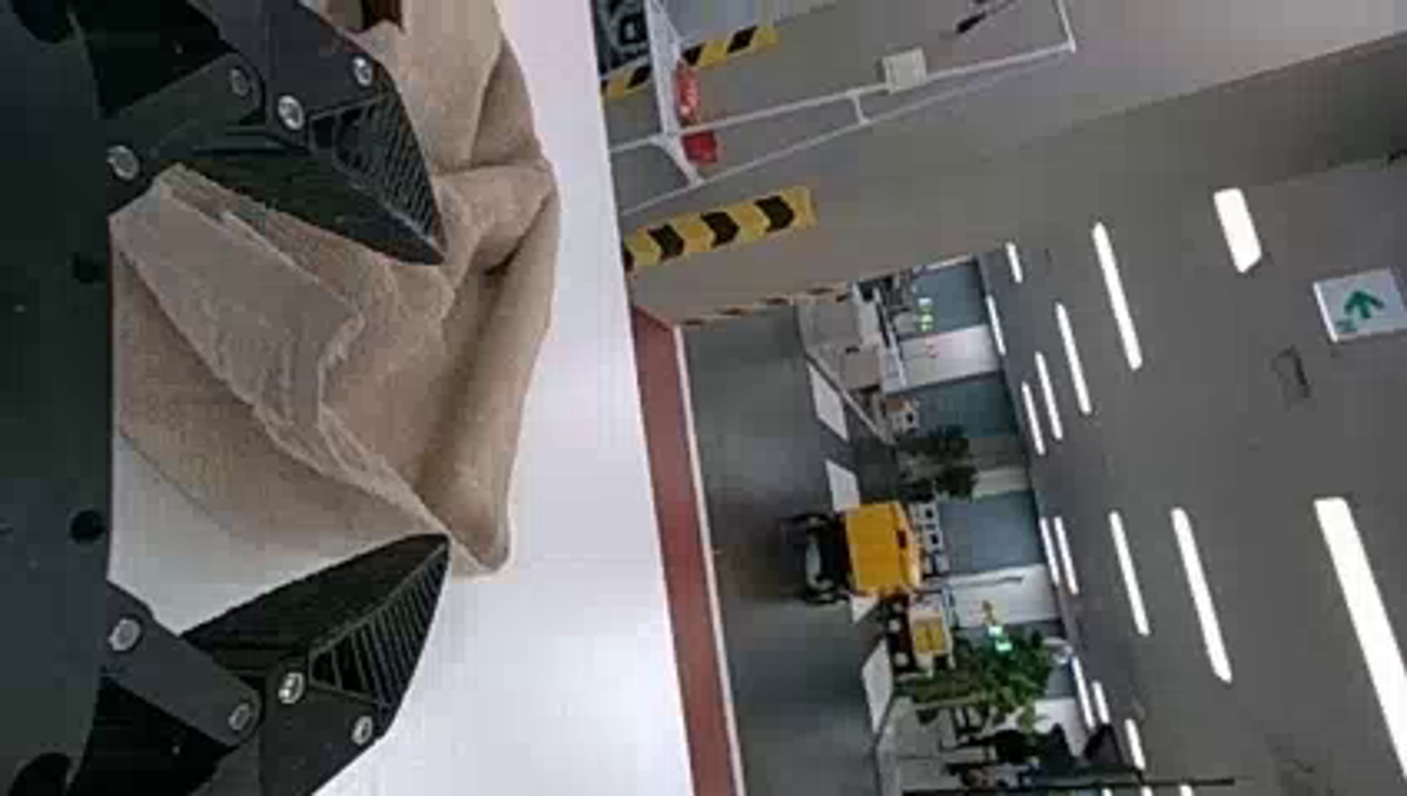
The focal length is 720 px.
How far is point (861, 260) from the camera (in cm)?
271.9
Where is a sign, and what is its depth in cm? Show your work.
Position in the image: (1362, 303)
Edges: (1355, 273), (1367, 335)
Size in pixels = √((1367 - 1355)² + (335 - 273)²) = 63 px
Actual size ≈ 22.3 cm
Depth = focal length · actual size / size in pixels = 720 · 22.3 / 63 = 254.9 cm
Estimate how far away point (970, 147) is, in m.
2.109
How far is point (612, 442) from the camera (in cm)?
53.6
